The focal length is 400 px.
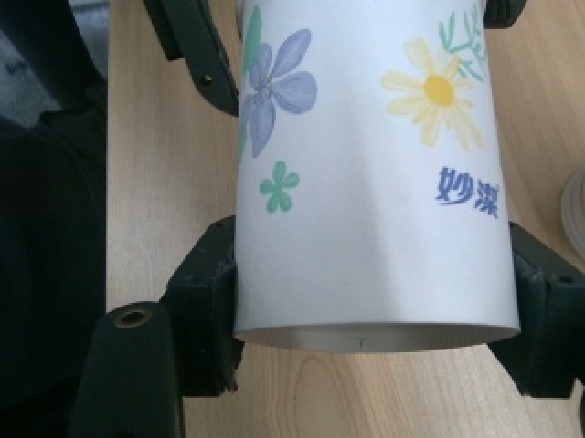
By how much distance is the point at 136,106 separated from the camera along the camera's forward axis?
0.831 feet

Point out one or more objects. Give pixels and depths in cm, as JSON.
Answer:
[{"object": "light wood-grain tabletop", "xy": [569, 62], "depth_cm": 23.0}]

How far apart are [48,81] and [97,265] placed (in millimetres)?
285

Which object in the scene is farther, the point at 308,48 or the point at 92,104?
the point at 92,104

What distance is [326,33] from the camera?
6.6cm

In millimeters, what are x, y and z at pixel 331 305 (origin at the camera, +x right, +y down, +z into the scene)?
(6, 13, 59)

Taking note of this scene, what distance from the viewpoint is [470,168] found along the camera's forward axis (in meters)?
0.065

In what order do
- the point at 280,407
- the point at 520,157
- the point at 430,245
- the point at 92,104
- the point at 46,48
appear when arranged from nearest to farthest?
the point at 430,245, the point at 280,407, the point at 520,157, the point at 92,104, the point at 46,48

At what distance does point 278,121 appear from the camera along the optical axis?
69 millimetres

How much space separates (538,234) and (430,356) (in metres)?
0.086

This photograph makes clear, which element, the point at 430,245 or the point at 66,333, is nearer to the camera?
the point at 430,245

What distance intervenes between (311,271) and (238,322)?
0.064 feet

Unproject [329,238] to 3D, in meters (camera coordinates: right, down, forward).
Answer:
(0.006, 0.003, 0.062)

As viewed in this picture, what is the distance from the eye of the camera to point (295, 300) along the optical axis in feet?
0.207

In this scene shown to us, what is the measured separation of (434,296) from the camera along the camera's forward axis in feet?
0.191

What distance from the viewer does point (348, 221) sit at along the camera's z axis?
0.062 meters

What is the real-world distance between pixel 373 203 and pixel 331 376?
0.147 m

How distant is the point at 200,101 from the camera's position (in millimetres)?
249
